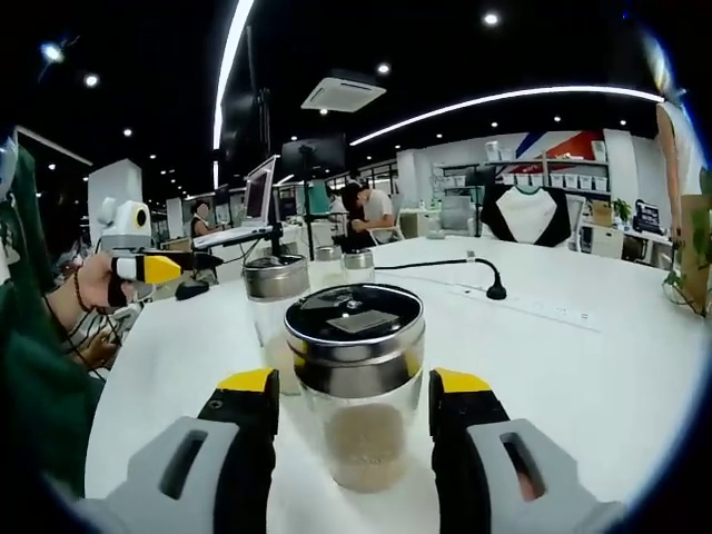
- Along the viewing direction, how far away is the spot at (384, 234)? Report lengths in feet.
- 7.5 feet
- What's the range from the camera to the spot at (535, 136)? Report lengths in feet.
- 10.5 feet
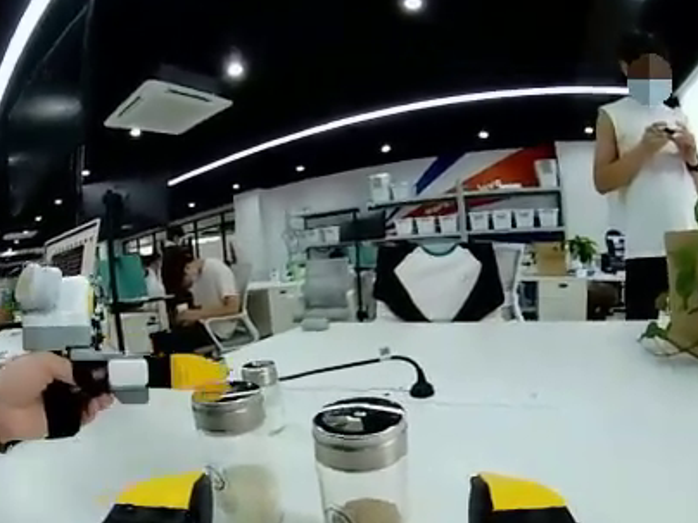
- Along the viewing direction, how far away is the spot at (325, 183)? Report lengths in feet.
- 19.7 feet
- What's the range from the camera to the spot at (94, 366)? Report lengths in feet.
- 0.7 feet
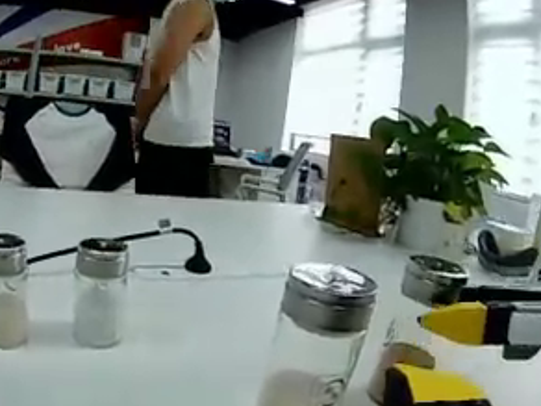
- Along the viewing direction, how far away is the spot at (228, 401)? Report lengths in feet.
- 0.9 feet
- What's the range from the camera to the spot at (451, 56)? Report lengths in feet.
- 8.3 feet
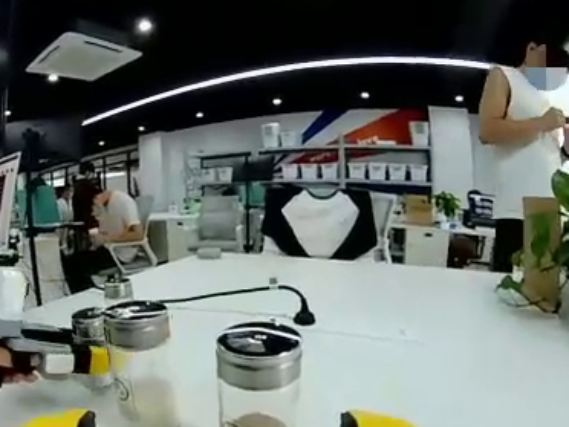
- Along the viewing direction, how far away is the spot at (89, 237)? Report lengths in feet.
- 6.3 feet
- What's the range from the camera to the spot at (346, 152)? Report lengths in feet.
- 16.8 feet
